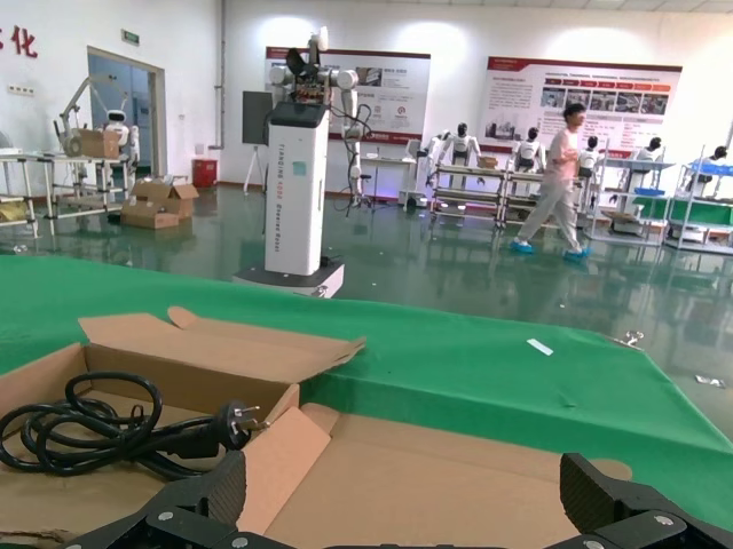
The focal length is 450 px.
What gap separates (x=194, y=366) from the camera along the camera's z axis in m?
0.46

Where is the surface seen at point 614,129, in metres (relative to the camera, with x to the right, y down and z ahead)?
(3.207, -1.930, 5.811)

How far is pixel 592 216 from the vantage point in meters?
5.50

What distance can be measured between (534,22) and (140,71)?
5190 millimetres

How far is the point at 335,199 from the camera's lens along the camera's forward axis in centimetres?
633.8

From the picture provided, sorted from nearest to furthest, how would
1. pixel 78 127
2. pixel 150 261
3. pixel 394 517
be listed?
pixel 394 517, pixel 150 261, pixel 78 127

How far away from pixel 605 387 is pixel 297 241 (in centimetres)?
219.3

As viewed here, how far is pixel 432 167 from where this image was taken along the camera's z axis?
5.82 metres

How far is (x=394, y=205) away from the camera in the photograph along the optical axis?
21.378ft

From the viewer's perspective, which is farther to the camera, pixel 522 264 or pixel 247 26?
pixel 247 26

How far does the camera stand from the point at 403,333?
68.9 cm

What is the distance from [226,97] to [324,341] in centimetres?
708.8

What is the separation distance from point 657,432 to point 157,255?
3.91 meters

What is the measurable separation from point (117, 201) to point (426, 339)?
5560mm

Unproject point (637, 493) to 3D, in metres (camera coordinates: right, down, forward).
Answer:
(0.073, 0.059, 0.121)

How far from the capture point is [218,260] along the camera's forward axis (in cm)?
375.3

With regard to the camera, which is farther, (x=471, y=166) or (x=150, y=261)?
(x=471, y=166)

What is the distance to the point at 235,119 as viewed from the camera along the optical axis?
6.82m

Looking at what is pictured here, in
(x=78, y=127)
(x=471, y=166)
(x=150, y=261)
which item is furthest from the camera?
(x=471, y=166)

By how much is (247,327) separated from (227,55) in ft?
23.43

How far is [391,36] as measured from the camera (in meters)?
6.08

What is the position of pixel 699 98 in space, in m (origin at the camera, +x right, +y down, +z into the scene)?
(4.113, -2.225, 5.523)
